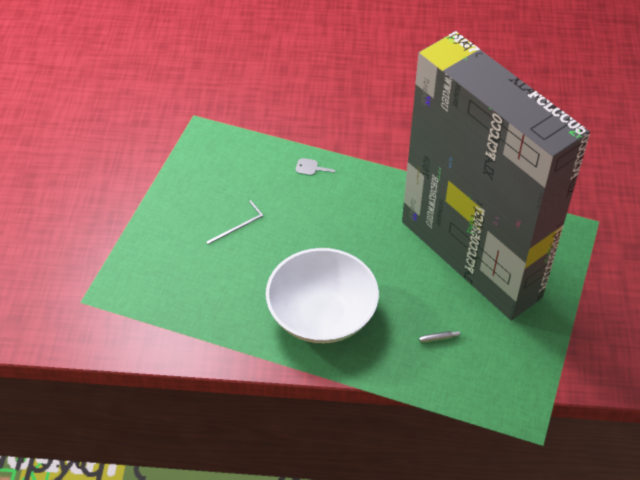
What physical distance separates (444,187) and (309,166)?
244 millimetres

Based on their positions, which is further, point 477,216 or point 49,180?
point 49,180

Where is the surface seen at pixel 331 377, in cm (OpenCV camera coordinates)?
(1.3, 15.7, 122.2)

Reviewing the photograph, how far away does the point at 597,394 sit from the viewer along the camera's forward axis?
121.0 cm

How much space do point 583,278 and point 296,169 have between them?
39.5cm

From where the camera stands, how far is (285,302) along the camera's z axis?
1273 mm

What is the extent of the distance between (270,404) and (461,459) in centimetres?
38.3

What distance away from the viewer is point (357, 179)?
1411 millimetres

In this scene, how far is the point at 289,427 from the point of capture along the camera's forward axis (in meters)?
2.063

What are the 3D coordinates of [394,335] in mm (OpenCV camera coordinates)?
(88, 112, 1258)

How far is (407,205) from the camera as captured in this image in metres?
1.330

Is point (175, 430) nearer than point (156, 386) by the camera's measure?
No

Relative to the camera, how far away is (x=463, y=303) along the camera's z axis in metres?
1.287

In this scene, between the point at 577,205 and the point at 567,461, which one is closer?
the point at 577,205

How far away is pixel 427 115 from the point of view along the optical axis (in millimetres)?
1190

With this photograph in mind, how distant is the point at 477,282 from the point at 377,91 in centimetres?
36.3

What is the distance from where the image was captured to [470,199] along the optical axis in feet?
3.958
